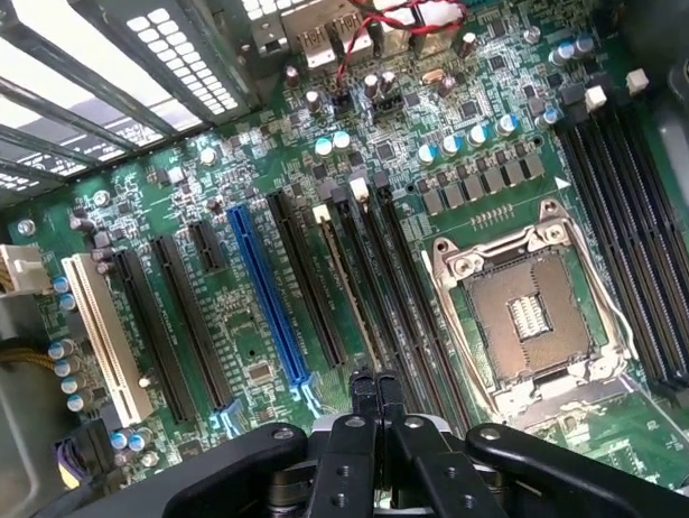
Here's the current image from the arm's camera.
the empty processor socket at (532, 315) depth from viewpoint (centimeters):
21.6
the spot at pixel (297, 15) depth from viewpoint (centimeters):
18.6
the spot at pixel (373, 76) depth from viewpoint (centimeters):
20.6
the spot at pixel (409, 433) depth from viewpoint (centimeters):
10.8
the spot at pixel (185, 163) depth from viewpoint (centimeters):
22.0
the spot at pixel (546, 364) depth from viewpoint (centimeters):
21.4
